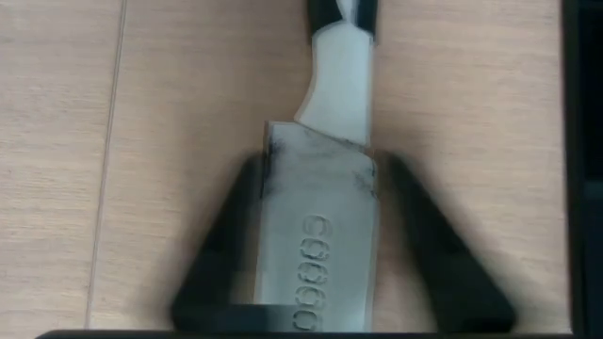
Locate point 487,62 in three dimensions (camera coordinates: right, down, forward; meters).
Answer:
(0.080, -0.045, 0.128)

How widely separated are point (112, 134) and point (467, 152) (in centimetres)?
14.7

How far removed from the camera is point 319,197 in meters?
0.111

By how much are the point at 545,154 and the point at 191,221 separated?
0.147m

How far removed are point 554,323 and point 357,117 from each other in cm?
11.2

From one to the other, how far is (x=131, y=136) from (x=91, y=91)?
0.026 m

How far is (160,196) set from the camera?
0.410ft

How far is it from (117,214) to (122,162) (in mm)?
21

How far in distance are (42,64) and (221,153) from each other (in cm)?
8.8

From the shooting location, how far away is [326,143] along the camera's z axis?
11.4 cm

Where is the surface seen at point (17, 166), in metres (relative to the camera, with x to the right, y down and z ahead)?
(-0.118, -0.001, 0.127)

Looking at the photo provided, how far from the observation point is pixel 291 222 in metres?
0.111

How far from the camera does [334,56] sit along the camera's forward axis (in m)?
0.122

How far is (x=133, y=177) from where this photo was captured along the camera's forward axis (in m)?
0.126

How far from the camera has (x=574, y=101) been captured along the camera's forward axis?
0.126m

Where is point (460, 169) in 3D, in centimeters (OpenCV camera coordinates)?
(6.6, 0.1, 12.4)

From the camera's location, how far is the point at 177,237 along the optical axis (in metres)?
0.123

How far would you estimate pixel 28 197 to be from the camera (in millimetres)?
126
